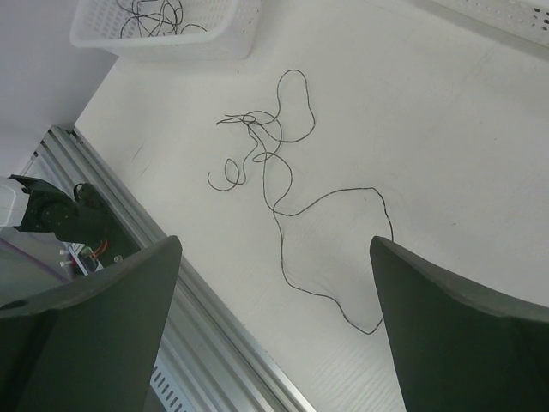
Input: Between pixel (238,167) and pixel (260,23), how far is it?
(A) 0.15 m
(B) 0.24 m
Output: (B) 0.24 m
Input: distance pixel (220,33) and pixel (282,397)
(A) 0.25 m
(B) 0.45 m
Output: (B) 0.45 m
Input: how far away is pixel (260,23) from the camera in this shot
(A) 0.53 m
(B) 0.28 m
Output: (A) 0.53 m
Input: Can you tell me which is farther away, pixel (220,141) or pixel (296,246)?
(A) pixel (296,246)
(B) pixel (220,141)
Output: (B) pixel (220,141)
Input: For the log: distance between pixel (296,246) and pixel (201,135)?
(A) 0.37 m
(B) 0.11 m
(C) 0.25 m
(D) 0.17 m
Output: (C) 0.25 m
